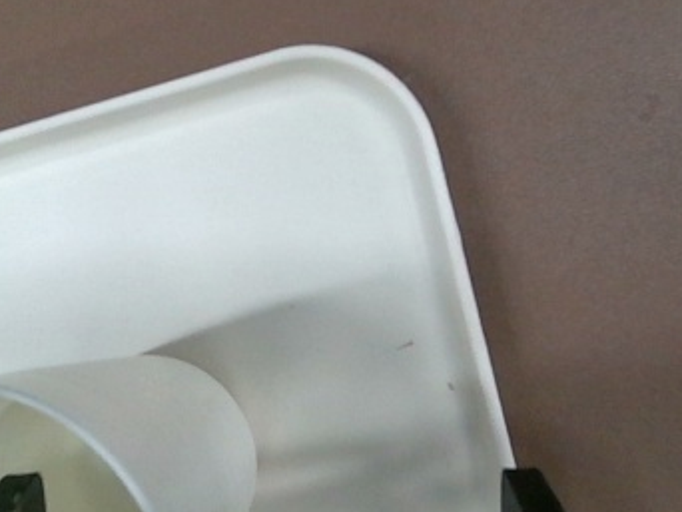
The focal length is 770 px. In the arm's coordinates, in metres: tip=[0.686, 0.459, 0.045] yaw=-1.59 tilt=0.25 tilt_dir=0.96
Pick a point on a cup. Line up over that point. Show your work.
Cup: at (140, 447)
Going straight down, the gripper lands at: (315, 430)
Gap right in the picture ≈ -0.018 m
Gap up in the picture ≈ 0.015 m (measured in the arm's xy plane; from this camera angle, the point appears below the landing spot)
Picture right, in the arm's axes = (cos(yaw), sin(yaw)) = (cos(-1.59), sin(-1.59)) = (-0.019, -1.000)
Picture up, in the arm's axes = (-sin(yaw), cos(yaw)) = (1.000, -0.019)
Move = gap right × picture right + gap up × picture up = -0.018 × (-0.019, -1.000) + 0.015 × (1.000, -0.019) = (0.015, 0.018) m
New position = tip + move = (0.686, 0.459) + (0.015, 0.018) = (0.701, 0.477) m
Length of the move = √(0.015² + 0.018²) = 0.023 m
Lined up to begin with (within 0.02 m)? 0.023 ≥ 0.02, so no
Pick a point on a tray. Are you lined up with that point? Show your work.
Tray: at (246, 220)
Going straight down, the gripper lands at: (315, 430)
Gap right in the picture ≈ -0.018 m
Gap up in the picture ≈ 0.056 m
Picture right, in the arm's axes = (cos(yaw), sin(yaw)) = (cos(-1.59), sin(-1.59)) = (-0.019, -1.000)
Picture up, in the arm's axes = (-sin(yaw), cos(yaw)) = (1.000, -0.019)
Move = gap right × picture right + gap up × picture up = -0.018 × (-0.019, -1.000) + 0.056 × (1.000, -0.019) = (0.056, 0.017) m
New position = tip + move = (0.686, 0.459) + (0.056, 0.017) = (0.742, 0.476) m
Length of the move = √(0.056² + 0.017²) = 0.059 m
Lined up (within 0.02 m)? 0.059 ≥ 0.02, so no
